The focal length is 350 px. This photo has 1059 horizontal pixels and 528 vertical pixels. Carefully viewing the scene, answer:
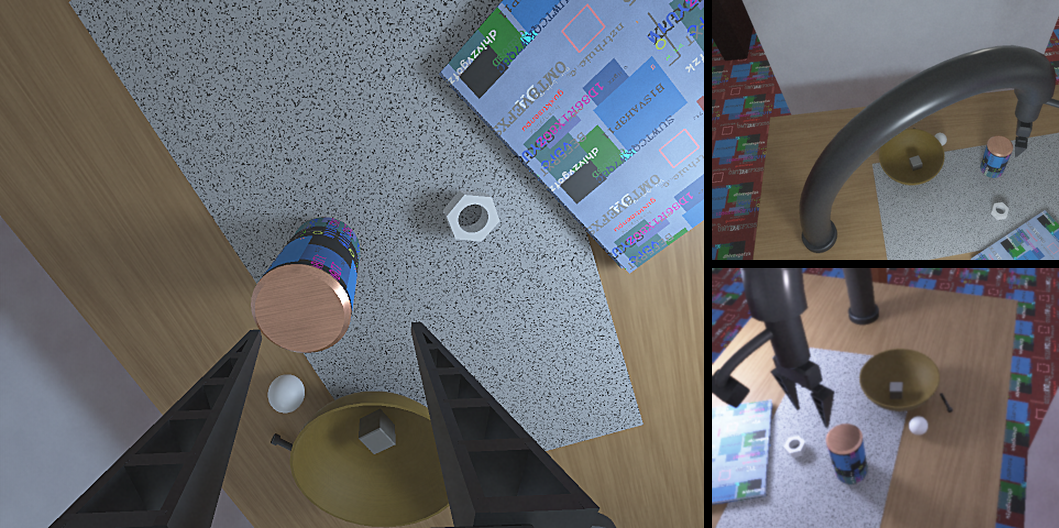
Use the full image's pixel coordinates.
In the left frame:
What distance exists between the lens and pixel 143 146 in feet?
1.028

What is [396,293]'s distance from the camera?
1.143ft

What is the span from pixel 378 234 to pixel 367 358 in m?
0.142

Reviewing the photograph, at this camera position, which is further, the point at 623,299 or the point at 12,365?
the point at 12,365

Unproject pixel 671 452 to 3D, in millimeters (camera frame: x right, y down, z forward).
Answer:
(368, 217, 402)

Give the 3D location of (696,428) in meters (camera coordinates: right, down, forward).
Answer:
(0.381, 0.182, 0.386)

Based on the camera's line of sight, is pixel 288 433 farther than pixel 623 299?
Yes

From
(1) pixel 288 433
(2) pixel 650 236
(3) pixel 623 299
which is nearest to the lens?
(2) pixel 650 236

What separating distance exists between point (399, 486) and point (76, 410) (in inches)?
20.25

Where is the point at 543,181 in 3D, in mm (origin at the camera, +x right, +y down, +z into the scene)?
(157, -68, 286)

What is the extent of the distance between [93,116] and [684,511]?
31.09 inches

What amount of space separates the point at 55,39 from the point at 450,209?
353 mm

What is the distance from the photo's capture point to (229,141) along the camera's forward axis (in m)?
0.304

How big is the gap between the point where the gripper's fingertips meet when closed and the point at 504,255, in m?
0.232

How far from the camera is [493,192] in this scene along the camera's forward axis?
30.5 cm

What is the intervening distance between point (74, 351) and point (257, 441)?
14.88 inches

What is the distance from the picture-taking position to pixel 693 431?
0.389m

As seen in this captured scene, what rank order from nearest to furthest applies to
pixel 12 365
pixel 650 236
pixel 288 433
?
pixel 650 236 → pixel 288 433 → pixel 12 365

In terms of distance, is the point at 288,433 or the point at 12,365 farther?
the point at 12,365

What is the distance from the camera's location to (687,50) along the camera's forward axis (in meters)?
0.246

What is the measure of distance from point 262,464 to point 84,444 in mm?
314

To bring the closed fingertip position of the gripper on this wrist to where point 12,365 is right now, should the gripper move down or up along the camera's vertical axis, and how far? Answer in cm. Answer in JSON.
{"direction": "down", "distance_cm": 11.6}

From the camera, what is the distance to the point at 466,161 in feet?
0.972

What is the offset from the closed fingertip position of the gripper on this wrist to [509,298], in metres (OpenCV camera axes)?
(0.161, 0.005, 0.191)

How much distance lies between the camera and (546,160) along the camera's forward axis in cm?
28.0

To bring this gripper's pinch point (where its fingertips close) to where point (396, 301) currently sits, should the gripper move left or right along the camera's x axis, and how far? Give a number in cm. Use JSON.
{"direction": "right", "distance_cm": 5.2}

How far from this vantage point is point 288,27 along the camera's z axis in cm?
26.9
